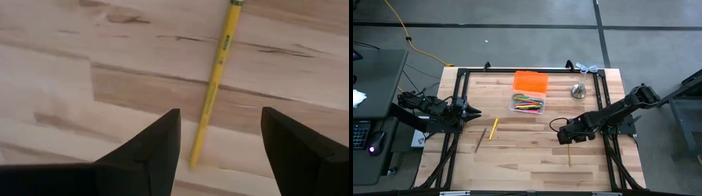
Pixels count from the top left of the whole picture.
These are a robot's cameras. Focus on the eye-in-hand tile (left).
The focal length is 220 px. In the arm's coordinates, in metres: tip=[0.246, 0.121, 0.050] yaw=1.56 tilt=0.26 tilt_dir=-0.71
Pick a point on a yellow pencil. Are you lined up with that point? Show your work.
Yellow pencil: pixel (217, 69)
Where the gripper would land: (228, 63)
Gap right in the picture ≈ -0.007 m
Gap up in the picture ≈ -0.004 m
Picture right, in the arm's axes = (cos(yaw), sin(yaw)) = (cos(1.56), sin(1.56)) = (0.011, 1.000)
Picture up, in the arm's axes = (-sin(yaw), cos(yaw)) = (-1.000, 0.011)
Move = gap right × picture right + gap up × picture up = -0.007 × (0.011, 1.000) + (-0.004) × (-1.000, 0.011) = (0.004, -0.007) m
Goal = tip + move = (0.246, 0.121) + (0.004, -0.007) = (0.250, 0.114) m
Distance to move = √(0.004² + (-0.007)²) = 0.008 m
Lined up (within 0.02 m)? 0.008 < 0.02, so yes
